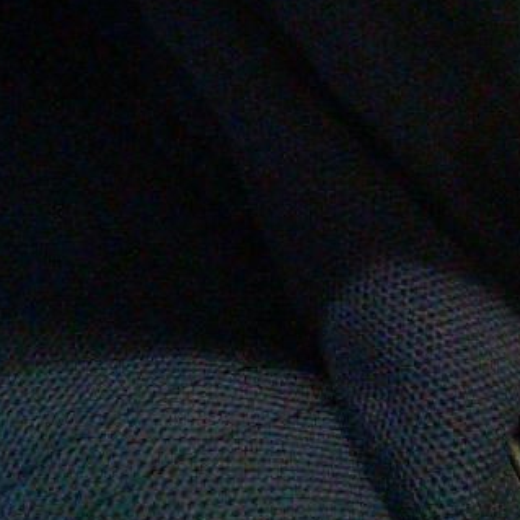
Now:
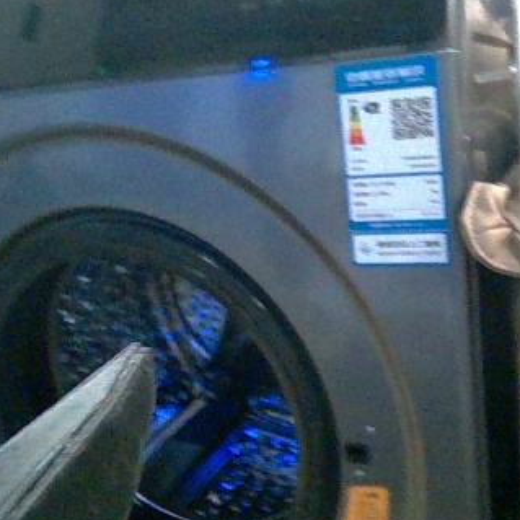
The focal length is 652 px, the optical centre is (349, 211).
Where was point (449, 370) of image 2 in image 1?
out of view
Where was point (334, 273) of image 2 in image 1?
out of view
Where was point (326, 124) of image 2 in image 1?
hidden
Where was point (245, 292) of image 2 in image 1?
out of view
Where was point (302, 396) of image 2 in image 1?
out of view
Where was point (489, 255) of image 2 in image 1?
out of view
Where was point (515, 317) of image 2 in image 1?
out of view
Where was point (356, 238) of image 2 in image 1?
out of view
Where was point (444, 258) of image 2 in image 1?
out of view
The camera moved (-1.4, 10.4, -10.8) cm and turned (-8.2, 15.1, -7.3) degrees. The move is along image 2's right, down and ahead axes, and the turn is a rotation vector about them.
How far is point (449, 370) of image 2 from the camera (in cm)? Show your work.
Match in image 1: out of view, so can't triangulate
Depth ≈ 41.7 cm
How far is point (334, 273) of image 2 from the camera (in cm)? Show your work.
Match in image 1: out of view, so can't triangulate
Depth ≈ 42.5 cm
